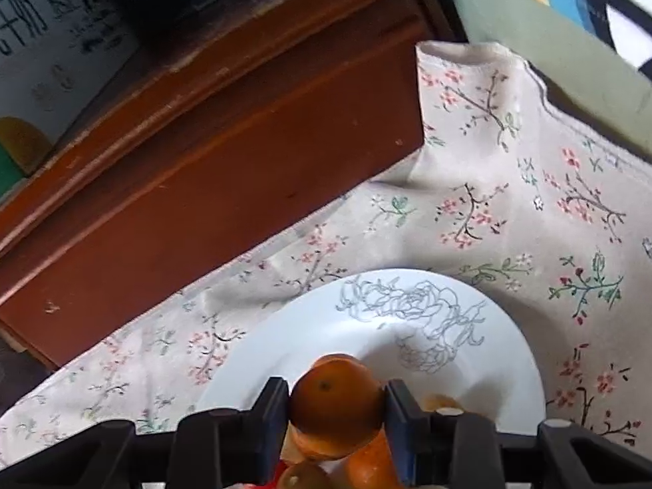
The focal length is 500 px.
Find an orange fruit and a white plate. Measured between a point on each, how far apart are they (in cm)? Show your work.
Orange fruit: pixel (338, 401), depth ≈ 13.4 cm
White plate: pixel (423, 329), depth ≈ 26.8 cm
Difference in the image plane ≈ 4.8 cm
Depth difference = 26.8 − 13.4 = 13.4 cm
Total distance = √(difference in the image plane² + depth difference²) = √(4.8² + 13.4²) = 14.2 cm
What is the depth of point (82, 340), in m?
0.41
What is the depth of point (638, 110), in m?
0.16
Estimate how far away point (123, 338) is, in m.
0.41
